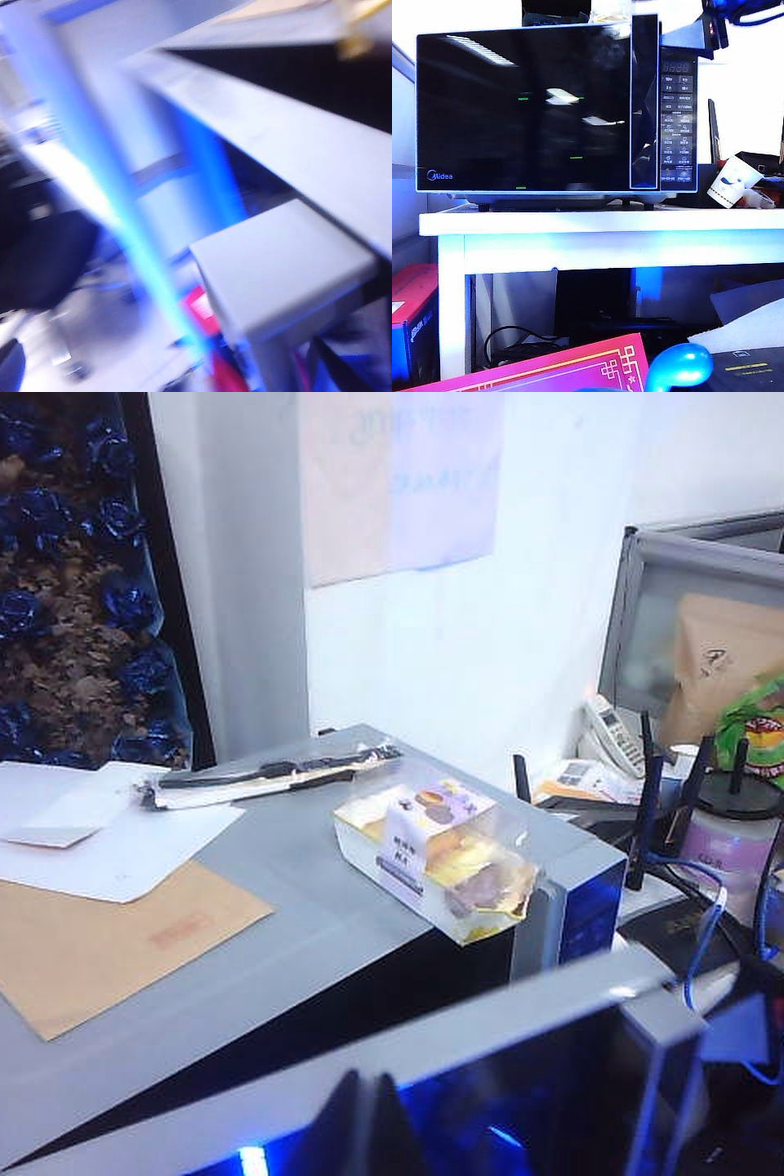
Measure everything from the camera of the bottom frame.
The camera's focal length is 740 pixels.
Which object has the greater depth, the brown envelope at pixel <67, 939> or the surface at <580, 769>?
That's the surface at <580, 769>.
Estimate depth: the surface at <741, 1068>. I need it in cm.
It's 43.7 cm away.
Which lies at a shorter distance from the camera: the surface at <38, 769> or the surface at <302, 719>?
The surface at <38, 769> sits closer.
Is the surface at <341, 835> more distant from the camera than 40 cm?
Yep
